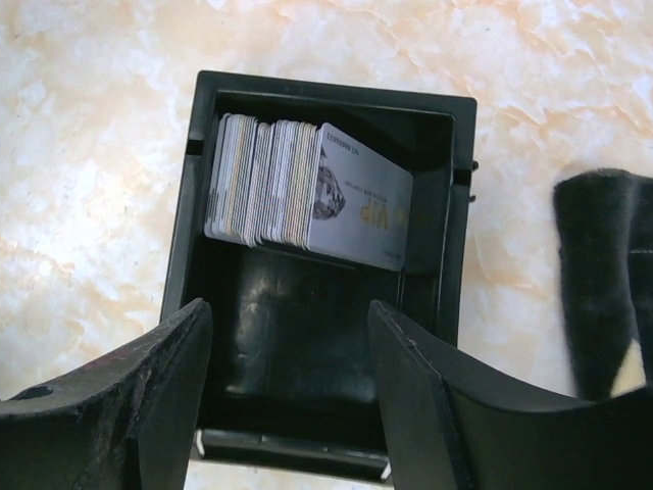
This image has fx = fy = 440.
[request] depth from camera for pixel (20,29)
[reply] approx. 10.5 inches
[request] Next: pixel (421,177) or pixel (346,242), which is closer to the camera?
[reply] pixel (346,242)
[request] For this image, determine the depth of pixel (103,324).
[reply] approx. 9.9 inches
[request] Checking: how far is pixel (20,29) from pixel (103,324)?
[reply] approx. 7.6 inches
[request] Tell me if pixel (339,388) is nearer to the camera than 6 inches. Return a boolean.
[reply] false
